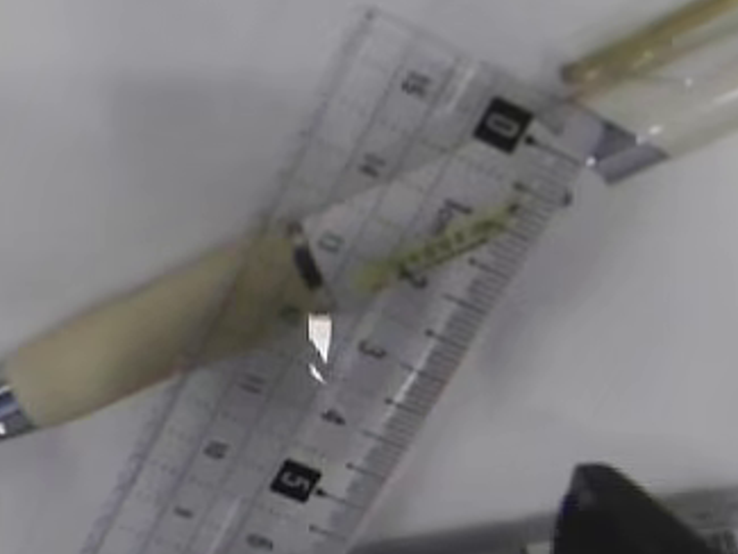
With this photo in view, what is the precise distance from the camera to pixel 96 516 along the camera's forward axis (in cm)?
14.8

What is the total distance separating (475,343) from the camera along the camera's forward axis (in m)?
0.145

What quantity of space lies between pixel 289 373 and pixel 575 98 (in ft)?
0.149

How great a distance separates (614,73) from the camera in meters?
0.128

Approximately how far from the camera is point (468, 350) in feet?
0.477

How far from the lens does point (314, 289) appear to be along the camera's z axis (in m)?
0.127

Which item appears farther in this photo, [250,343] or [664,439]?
[664,439]

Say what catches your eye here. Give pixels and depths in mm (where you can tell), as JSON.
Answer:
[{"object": "beige-gripped pen", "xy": [139, 337], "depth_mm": 130}, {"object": "clear ruler", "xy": [296, 482]}]

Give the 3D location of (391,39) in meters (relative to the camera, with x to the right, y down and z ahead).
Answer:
(0.002, -0.025, 0.119)

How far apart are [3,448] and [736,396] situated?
0.318 ft

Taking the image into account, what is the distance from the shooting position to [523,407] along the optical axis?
0.150m

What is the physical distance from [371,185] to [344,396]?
0.026 metres

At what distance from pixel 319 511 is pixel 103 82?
0.058 m

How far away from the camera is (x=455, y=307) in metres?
0.128

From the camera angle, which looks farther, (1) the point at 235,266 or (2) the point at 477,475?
(2) the point at 477,475

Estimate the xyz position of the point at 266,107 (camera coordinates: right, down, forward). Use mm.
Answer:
(-12, -20, 129)

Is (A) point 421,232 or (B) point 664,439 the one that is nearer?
(A) point 421,232

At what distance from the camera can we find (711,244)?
144 millimetres
